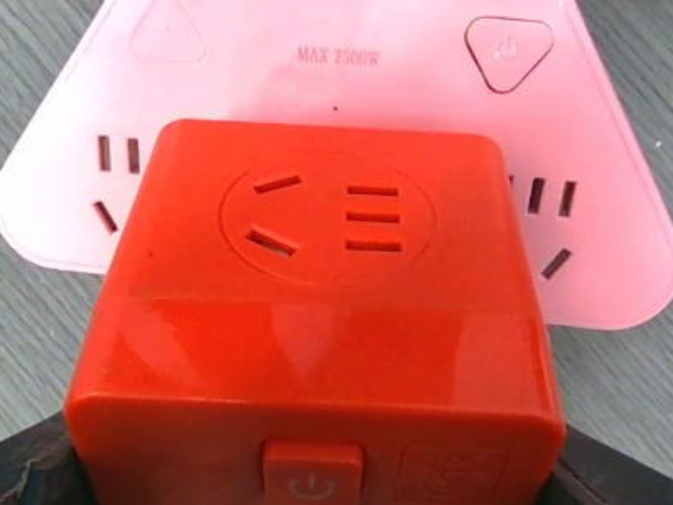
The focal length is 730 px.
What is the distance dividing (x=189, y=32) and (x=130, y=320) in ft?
0.22

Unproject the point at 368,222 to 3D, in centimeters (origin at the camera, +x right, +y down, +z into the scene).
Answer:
(0.5, -0.4, 10.9)

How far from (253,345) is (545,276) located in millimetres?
81

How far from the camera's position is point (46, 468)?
3.47 inches

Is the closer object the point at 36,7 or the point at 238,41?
the point at 238,41

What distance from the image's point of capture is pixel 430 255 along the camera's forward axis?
0.10 metres

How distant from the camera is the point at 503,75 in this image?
139 millimetres

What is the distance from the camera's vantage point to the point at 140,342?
0.09 m

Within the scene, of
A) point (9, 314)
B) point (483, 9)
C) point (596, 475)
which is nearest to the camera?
point (596, 475)

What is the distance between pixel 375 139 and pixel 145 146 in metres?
0.05

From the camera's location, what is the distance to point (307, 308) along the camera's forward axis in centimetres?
9.8

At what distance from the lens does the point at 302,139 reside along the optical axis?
0.12 meters

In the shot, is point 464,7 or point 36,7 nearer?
point 464,7

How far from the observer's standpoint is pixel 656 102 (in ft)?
0.61

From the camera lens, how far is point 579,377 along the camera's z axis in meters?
0.18

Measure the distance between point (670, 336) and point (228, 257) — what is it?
13.0cm

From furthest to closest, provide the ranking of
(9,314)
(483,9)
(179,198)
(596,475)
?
(9,314), (483,9), (179,198), (596,475)

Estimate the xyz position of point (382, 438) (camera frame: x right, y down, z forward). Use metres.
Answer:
(0.006, 0.023, 0.090)

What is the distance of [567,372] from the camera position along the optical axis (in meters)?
0.18

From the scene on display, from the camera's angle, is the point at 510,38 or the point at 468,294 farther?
the point at 510,38

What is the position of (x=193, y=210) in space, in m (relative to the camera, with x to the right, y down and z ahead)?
(-0.022, -0.006, 0.110)

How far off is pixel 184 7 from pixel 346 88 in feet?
0.11

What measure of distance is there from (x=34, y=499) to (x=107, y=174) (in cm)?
8.4
